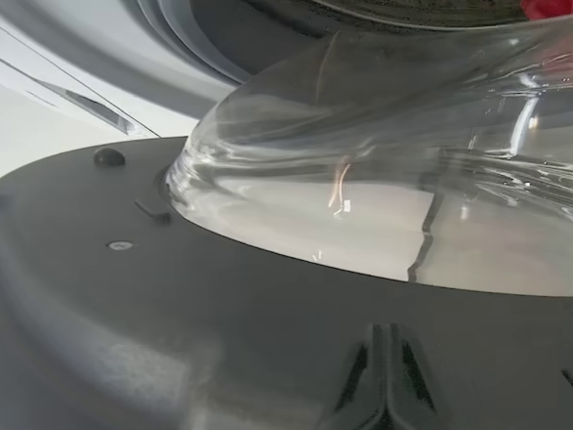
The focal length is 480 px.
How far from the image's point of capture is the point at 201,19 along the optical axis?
0.900ft

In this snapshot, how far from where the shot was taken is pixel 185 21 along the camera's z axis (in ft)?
0.886

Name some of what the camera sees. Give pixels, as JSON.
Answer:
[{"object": "glass bowl", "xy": [449, 172]}]

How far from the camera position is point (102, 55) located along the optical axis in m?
0.329

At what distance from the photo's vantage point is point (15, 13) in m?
0.275

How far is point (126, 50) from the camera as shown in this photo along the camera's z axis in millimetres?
316

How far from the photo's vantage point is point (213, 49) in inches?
11.40
